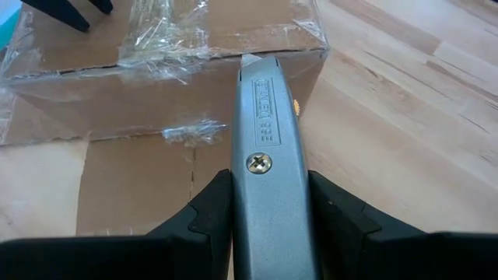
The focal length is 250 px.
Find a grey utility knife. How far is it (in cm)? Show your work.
Pixel: (264, 156)
Endpoints: (233, 175), (304, 166)
Apparent span = √((304 − 233)² + (175 − 166)²) = 72 px
Physical span ≈ 2.6 cm
Depth = focal length × physical span ÷ apparent span = 250 × 2.6 ÷ 72 = 9.0 cm
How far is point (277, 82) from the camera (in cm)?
11.7
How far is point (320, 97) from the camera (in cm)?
25.9
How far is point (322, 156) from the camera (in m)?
0.233
